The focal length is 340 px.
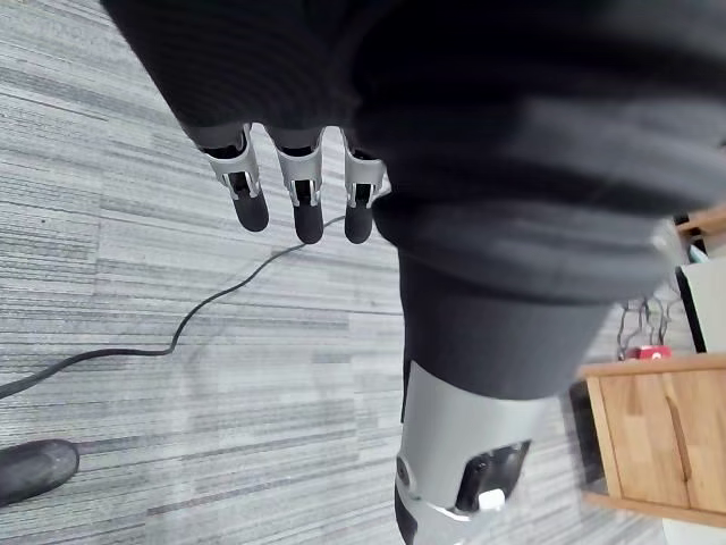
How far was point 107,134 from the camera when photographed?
0.63 m

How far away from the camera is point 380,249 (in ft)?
3.10

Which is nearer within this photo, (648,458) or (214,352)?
(214,352)

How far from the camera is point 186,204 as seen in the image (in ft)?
2.22

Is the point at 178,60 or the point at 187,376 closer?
the point at 178,60

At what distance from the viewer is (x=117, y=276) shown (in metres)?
0.58

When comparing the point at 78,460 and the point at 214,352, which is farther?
the point at 214,352

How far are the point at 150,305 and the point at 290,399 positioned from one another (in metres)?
0.31

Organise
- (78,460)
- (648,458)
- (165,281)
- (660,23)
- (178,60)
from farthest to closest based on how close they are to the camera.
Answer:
(648,458)
(165,281)
(78,460)
(178,60)
(660,23)

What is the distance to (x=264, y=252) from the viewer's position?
74.5 cm

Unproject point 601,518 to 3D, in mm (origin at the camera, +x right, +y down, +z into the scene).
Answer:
(833, 841, 1224)

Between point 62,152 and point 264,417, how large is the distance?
0.59 metres

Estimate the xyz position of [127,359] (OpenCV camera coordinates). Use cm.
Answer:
(-39.9, 12.3, 56.2)

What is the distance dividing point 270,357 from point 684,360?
3.777 feet

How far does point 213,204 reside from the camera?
27.89 inches

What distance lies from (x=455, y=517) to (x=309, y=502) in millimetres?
715

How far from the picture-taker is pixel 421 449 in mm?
65

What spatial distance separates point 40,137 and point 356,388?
750mm

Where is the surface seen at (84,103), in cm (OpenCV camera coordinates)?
(-52.8, -33.3, 62.6)

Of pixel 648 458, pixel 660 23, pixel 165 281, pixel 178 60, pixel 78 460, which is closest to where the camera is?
pixel 660 23

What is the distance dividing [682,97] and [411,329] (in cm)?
4.9

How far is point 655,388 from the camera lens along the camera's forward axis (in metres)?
1.03

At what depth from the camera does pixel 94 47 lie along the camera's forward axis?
0.66 m
